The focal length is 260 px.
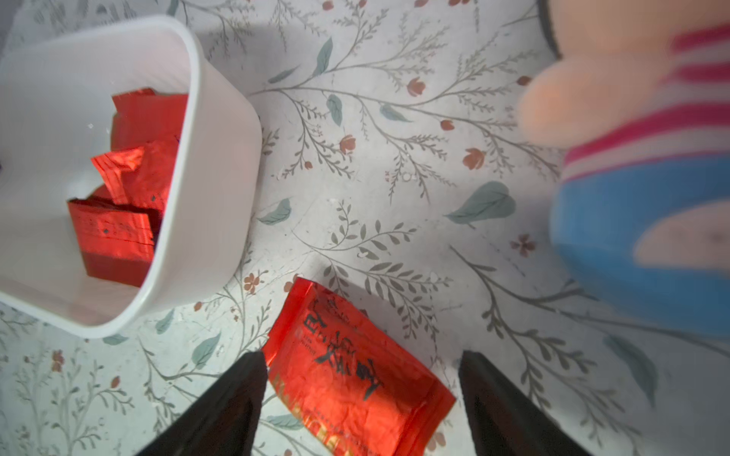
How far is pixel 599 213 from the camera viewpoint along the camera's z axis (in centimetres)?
7.9

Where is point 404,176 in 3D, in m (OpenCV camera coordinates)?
(0.026, -0.026, 0.153)

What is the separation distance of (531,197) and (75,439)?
0.380 metres

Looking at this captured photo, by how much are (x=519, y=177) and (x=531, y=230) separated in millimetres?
26

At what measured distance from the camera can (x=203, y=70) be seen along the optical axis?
130 mm

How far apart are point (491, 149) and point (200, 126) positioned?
0.153 meters

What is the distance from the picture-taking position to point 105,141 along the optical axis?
24.9 centimetres

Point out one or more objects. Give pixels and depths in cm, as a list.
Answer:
- box [222, 165]: 14.7 cm
- doll [632, 157]: 7.3 cm

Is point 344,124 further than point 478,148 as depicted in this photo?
Yes

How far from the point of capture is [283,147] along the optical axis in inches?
7.28

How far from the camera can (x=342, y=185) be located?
0.166m

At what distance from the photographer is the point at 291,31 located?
19.8cm

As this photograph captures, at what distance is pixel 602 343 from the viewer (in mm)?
114

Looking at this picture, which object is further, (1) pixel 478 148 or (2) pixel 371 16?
(2) pixel 371 16

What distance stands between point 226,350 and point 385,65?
210mm

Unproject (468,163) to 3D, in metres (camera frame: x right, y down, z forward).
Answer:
(0.059, -0.031, 0.143)

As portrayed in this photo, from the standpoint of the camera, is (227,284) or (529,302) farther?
(227,284)

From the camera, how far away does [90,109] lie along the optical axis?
246 millimetres
